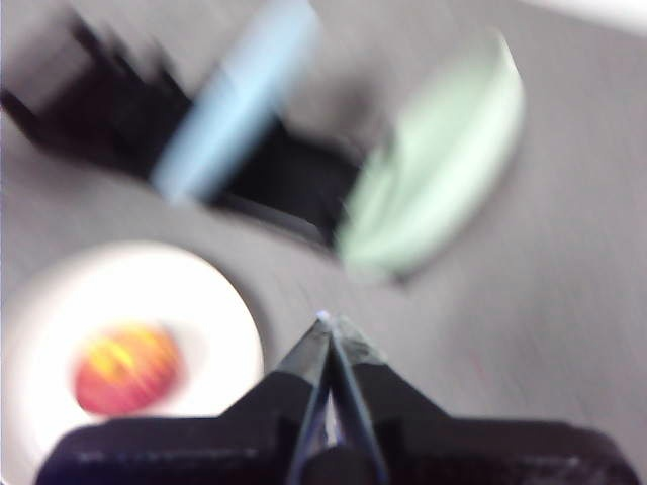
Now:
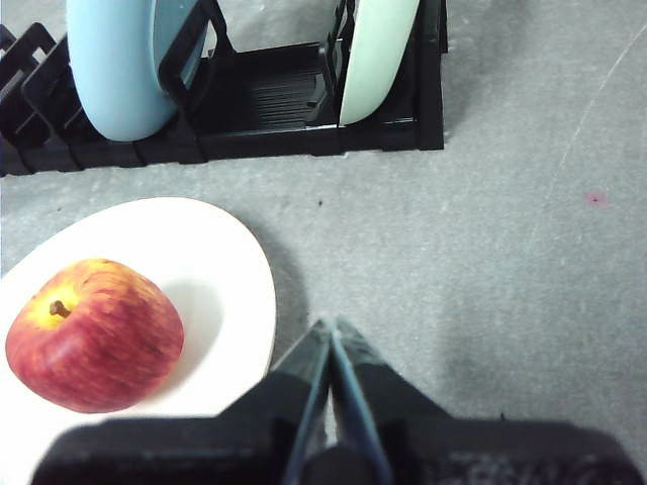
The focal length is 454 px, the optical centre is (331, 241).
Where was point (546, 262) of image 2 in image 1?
hidden
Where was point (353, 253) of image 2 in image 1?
hidden
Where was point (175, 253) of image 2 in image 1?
[185, 292]
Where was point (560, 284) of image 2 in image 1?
hidden
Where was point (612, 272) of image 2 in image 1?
hidden
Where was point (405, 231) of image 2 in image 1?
hidden
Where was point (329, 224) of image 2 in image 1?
[303, 310]
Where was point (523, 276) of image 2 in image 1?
hidden
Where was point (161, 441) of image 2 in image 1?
on the gripper
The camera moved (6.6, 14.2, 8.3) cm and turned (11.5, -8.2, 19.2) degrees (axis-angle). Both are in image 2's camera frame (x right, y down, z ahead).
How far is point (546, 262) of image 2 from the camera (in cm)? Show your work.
Same point in image 1: hidden, so can't triangulate
Depth by eye: about 23.7 cm
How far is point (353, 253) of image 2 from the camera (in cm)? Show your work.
Same point in image 1: hidden, so can't triangulate
Depth by eye: about 27.1 cm
